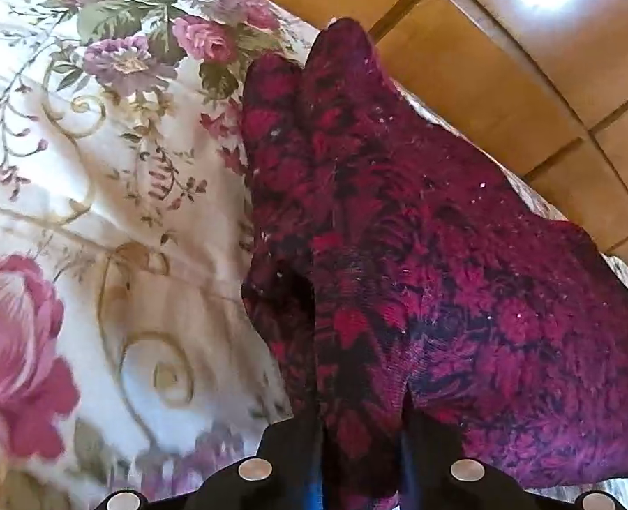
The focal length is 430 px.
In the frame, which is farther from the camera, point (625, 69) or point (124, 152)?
point (625, 69)

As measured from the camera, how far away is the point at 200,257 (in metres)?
0.187

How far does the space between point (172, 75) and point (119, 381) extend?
0.193 metres

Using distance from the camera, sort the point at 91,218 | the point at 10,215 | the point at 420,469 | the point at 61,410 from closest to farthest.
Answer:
the point at 420,469
the point at 61,410
the point at 10,215
the point at 91,218

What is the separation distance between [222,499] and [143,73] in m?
0.239

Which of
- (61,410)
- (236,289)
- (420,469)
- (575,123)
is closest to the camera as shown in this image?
(420,469)

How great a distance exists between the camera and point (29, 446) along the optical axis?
3.87 inches

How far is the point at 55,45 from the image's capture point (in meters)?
0.194

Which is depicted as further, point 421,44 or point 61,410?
point 421,44

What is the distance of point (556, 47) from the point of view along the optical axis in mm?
498

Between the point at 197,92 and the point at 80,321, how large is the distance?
0.561ft

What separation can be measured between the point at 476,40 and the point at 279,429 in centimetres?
57.3

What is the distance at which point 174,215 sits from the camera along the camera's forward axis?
0.191 metres

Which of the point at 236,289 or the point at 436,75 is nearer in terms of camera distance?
the point at 236,289

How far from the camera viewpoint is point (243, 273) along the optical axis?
0.645ft

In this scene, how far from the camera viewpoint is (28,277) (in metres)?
0.130

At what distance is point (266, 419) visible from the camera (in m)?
0.159

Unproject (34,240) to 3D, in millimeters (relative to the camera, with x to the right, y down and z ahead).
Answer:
(-107, -7, 139)

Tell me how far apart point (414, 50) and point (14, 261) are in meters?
0.535

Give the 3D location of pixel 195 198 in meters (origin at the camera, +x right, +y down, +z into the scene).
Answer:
(-0.058, -0.028, 0.203)

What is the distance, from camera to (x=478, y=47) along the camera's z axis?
1.680 feet

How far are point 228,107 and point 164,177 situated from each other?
0.086 metres

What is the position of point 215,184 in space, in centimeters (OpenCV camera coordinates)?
(-5.1, -3.6, 21.7)
